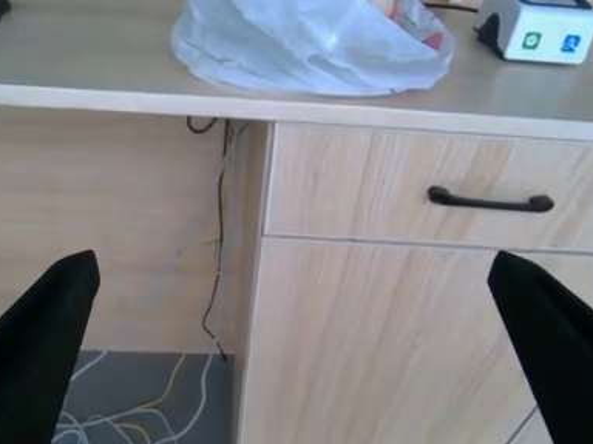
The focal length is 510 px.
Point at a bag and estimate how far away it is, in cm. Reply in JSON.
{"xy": [325, 47], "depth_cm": 38.0}
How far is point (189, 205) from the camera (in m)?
1.030
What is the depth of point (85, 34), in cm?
51.7
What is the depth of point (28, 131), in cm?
91.3
